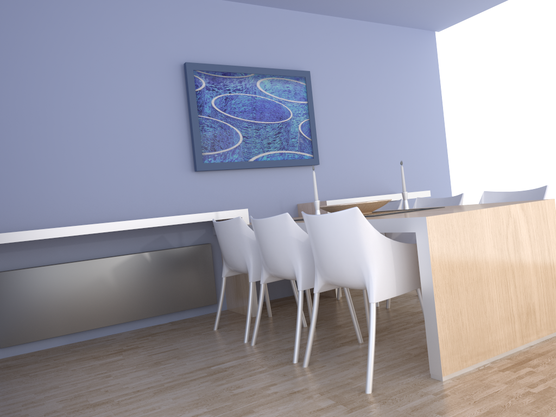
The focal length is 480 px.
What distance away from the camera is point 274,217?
264cm

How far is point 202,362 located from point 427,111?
405 cm

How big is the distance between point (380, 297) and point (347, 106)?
3148mm

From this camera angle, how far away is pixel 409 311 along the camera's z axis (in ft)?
11.1

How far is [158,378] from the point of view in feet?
8.23

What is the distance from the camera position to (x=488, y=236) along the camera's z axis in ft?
7.53

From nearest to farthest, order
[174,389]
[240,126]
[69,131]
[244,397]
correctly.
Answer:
[244,397], [174,389], [69,131], [240,126]

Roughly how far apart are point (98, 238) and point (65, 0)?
1785 mm

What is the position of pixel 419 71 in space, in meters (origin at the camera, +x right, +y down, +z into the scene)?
(1.61, -1.56, 5.49)

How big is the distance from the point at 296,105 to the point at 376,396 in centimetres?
307

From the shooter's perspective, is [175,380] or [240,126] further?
[240,126]

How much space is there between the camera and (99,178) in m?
3.64

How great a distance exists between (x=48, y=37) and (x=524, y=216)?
337cm

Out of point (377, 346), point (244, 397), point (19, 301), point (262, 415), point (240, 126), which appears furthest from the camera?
point (240, 126)

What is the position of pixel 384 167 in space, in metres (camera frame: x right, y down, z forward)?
(1.13, -0.44, 5.14)

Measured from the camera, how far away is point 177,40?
4017 millimetres

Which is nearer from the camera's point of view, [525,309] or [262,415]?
[262,415]

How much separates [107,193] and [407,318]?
7.75 ft

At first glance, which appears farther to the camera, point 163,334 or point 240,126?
point 240,126

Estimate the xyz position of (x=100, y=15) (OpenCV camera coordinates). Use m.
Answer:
(-1.36, -1.49, 3.71)

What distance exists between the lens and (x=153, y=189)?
385 cm

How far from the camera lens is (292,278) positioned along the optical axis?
2.72 m

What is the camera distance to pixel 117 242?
3.68m
